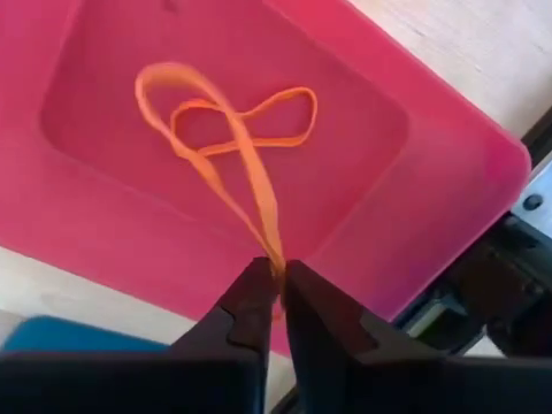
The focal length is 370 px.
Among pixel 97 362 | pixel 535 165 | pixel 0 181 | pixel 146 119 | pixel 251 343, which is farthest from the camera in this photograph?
pixel 535 165

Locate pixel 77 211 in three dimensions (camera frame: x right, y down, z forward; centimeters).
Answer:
(-9.1, 0.2, 16.3)

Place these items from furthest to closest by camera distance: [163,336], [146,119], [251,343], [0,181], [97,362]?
1. [163,336]
2. [146,119]
3. [0,181]
4. [251,343]
5. [97,362]

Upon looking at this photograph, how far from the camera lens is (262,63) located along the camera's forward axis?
17.0 cm

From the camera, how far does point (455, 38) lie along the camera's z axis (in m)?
0.183

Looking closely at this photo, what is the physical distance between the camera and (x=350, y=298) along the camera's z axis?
0.266ft

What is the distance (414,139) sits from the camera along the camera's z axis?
200 millimetres

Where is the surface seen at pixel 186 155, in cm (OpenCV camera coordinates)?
(-4.5, -2.6, 18.4)

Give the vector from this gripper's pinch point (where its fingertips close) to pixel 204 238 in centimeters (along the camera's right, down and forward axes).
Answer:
(-4.2, -0.1, 9.8)

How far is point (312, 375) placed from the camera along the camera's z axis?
0.079 meters

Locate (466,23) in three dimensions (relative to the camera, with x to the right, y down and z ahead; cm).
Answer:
(8.8, -8.5, 18.1)

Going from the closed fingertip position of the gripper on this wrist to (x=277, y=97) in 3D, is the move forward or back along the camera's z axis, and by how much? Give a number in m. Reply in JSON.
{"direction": "forward", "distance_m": 0.068}

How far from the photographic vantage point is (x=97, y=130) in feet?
0.563

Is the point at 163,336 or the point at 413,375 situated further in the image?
the point at 163,336

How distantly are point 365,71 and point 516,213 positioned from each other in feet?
0.374

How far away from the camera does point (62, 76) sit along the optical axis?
158 millimetres

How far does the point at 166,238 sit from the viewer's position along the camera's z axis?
7.80 inches

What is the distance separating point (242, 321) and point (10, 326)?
0.226 metres

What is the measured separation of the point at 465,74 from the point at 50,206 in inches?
8.03

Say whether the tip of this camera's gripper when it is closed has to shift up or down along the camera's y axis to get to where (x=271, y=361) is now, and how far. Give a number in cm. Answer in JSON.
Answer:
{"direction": "down", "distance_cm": 9.4}

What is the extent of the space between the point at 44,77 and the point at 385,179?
17.5cm

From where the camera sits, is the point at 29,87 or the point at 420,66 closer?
the point at 29,87

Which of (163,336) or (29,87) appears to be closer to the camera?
(29,87)

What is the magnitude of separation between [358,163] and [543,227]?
0.108 metres

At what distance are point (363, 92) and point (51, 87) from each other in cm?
14.6

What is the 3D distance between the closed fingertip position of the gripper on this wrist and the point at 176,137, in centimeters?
10.0

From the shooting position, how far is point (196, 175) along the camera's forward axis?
0.190 m
